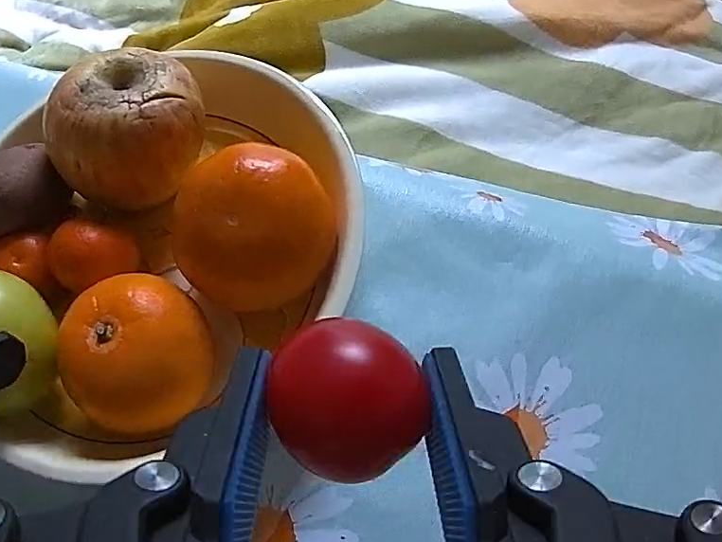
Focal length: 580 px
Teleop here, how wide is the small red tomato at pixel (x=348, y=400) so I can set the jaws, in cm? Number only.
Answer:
2.9
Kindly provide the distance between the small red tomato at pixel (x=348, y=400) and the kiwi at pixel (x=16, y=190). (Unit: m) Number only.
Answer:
0.186
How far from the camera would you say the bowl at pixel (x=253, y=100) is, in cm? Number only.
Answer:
26.5
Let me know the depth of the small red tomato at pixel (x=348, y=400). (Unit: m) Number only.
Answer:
0.099
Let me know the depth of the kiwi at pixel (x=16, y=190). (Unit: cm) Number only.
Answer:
21.6
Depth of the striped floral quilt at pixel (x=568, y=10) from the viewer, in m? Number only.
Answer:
0.559
